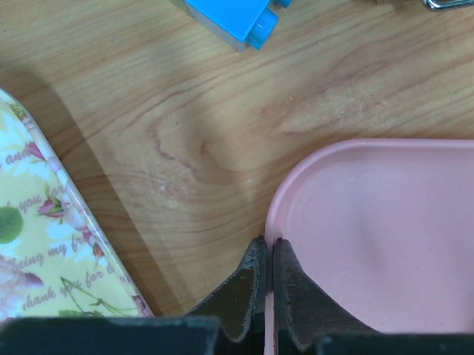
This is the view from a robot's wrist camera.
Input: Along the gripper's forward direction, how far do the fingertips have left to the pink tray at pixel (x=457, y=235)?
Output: 0.3 in
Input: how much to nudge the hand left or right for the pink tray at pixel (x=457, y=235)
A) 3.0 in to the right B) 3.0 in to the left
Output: A
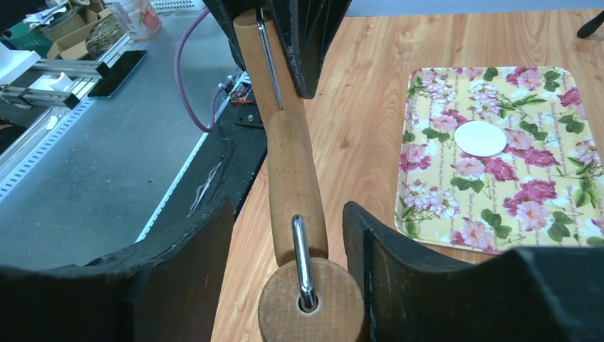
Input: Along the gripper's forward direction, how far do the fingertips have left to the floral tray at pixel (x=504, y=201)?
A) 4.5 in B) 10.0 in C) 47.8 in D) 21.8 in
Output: A
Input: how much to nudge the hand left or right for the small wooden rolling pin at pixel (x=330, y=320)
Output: 0.6 in to the right
